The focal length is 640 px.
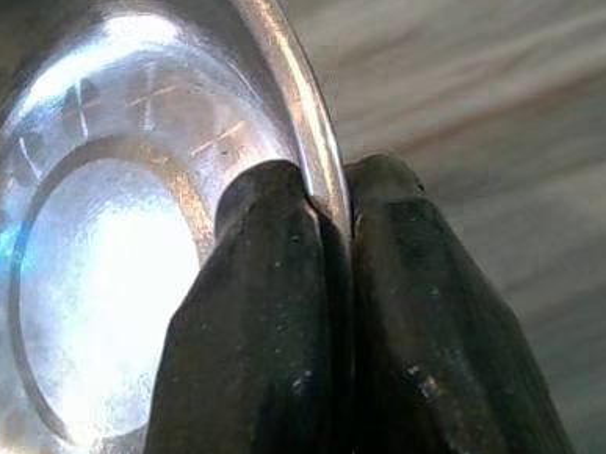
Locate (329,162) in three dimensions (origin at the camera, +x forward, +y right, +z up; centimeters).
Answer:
(8.0, 0.3, 0.8)

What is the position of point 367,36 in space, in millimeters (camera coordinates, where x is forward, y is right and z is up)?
(262, 27, 80)

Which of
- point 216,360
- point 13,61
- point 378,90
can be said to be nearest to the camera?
point 216,360

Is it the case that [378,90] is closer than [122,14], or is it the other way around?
[122,14]

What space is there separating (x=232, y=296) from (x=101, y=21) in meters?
0.108

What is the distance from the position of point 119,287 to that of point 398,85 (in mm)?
130

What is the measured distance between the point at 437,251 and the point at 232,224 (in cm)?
2.4

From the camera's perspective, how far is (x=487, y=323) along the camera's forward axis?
6.5 cm

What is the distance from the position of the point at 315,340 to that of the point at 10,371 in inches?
5.30

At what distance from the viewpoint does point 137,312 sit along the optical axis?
143 mm

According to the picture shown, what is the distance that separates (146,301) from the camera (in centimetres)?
14.1

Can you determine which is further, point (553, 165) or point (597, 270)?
point (553, 165)

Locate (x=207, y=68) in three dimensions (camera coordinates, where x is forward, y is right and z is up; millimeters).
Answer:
(134, -21, 34)

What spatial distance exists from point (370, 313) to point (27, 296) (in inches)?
5.02

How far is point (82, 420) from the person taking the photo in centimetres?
15.3

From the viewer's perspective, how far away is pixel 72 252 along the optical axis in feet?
0.520

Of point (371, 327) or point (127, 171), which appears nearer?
point (371, 327)

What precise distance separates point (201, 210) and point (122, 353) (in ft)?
0.127

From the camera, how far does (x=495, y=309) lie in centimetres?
6.7

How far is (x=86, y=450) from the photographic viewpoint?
0.498 ft

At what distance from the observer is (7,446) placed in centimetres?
16.8

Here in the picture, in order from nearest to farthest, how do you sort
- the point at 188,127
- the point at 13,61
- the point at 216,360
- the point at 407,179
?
the point at 216,360 < the point at 407,179 < the point at 188,127 < the point at 13,61

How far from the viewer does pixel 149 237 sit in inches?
5.59
